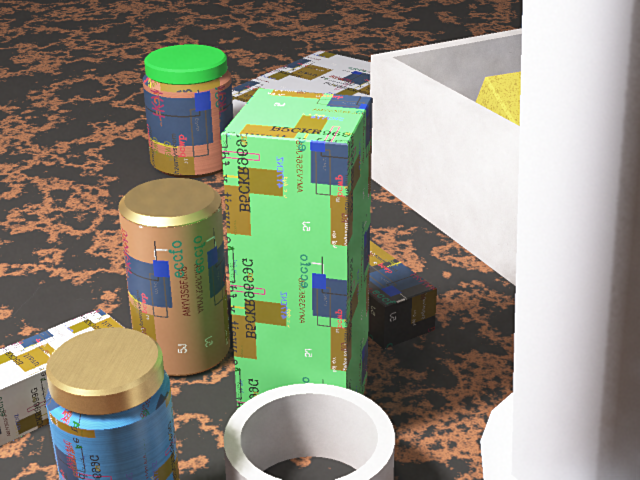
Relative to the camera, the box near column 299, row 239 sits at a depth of 55 cm.
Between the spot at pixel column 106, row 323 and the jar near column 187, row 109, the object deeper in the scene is the jar near column 187, row 109.
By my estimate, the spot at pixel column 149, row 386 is 48 cm from the camera.
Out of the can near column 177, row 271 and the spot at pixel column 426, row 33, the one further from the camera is the spot at pixel column 426, row 33.
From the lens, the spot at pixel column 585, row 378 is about 36 cm away.
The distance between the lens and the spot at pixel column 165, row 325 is 66 cm.
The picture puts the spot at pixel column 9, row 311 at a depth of 75 cm.
